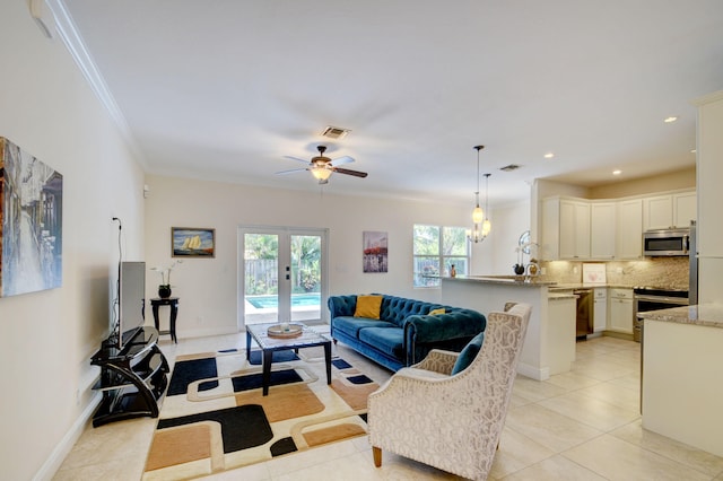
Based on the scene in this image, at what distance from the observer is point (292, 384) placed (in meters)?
3.56

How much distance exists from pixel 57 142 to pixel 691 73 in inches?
180

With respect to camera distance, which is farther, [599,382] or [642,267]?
[642,267]

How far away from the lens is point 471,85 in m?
2.79

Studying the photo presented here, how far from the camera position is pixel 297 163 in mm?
5215

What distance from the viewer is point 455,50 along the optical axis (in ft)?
7.58

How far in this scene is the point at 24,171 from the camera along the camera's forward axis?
5.62ft

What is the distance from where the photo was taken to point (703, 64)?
248 cm

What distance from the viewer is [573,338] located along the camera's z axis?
13.4 feet

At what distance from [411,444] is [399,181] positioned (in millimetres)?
4920

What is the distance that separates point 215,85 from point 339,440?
299 cm

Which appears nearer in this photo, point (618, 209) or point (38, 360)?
point (38, 360)

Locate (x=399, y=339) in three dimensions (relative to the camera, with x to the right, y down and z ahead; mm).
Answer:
(420, 1096, 3729)

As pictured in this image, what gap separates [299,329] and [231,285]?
2528 mm

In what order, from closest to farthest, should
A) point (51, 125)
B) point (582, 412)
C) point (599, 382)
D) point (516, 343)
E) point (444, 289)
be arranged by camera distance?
1. point (516, 343)
2. point (51, 125)
3. point (582, 412)
4. point (599, 382)
5. point (444, 289)

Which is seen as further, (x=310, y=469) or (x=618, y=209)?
(x=618, y=209)

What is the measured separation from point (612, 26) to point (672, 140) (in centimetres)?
298

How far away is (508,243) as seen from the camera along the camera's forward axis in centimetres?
845

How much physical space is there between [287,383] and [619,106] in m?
4.27

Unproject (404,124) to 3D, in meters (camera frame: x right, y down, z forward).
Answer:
(0.47, -1.25, 3.62)

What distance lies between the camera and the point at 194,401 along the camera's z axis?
10.3 feet

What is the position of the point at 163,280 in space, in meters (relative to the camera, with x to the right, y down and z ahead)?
(-3.25, 0.66, 5.50)

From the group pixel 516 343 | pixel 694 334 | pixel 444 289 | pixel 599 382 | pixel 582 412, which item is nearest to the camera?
pixel 516 343
